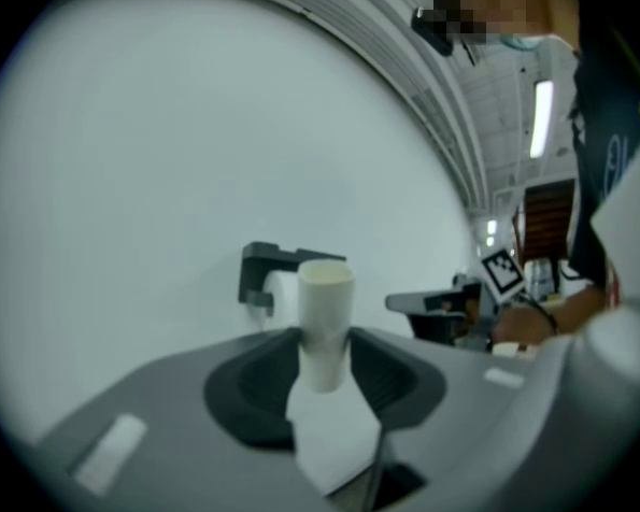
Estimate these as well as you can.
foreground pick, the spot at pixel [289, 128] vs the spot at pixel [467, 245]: The spot at pixel [289, 128]
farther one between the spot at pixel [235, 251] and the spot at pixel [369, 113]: The spot at pixel [369, 113]
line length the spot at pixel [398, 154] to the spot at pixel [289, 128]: 25.9 in
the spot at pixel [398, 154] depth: 28.4 in
